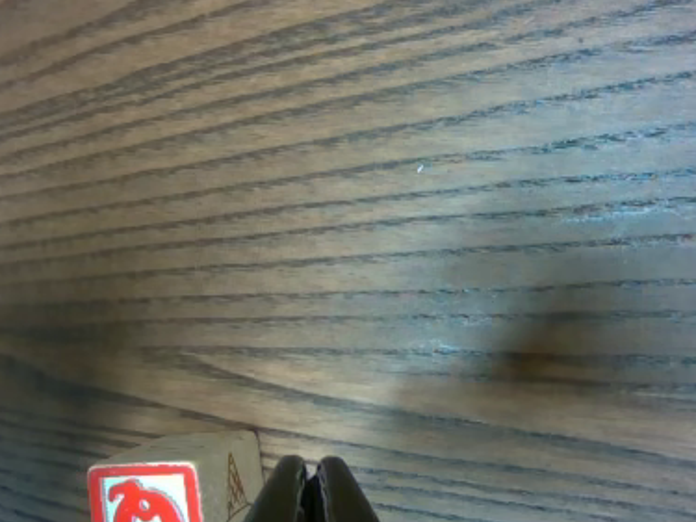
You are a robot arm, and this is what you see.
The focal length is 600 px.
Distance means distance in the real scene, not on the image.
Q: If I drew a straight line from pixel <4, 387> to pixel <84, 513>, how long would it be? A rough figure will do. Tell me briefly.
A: The distance separating pixel <4, 387> and pixel <84, 513> is roughly 5 cm.
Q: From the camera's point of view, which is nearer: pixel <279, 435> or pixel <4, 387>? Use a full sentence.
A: Pixel <279, 435> and pixel <4, 387> differ in depth, and the closer of them is pixel <279, 435>.
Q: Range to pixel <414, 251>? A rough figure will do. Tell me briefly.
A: Pixel <414, 251> is at a depth of 14 cm.
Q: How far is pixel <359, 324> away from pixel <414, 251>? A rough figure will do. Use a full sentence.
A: The real-world distance between pixel <359, 324> and pixel <414, 251> is approximately 2 cm.
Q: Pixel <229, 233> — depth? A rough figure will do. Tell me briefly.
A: The camera is separated from pixel <229, 233> by 16 cm.
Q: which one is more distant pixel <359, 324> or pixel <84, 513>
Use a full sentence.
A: Checking pixel <359, 324> against pixel <84, 513>, the farther from the camera turns out to be pixel <84, 513>.
